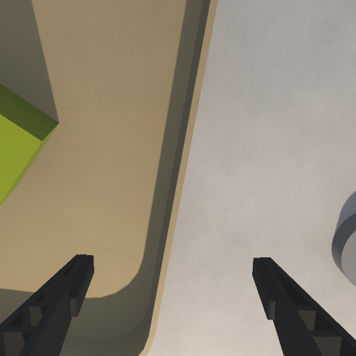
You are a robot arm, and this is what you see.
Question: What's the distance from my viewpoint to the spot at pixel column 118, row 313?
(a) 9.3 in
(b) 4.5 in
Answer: a

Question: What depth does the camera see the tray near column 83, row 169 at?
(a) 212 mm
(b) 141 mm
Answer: a

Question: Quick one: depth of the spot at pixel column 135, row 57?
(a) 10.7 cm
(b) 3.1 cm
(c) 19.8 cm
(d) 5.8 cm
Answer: c

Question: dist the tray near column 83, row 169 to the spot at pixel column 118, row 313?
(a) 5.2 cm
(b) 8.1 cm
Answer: b

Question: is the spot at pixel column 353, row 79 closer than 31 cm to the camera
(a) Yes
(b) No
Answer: a

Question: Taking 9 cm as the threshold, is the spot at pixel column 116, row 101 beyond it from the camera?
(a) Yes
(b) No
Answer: a

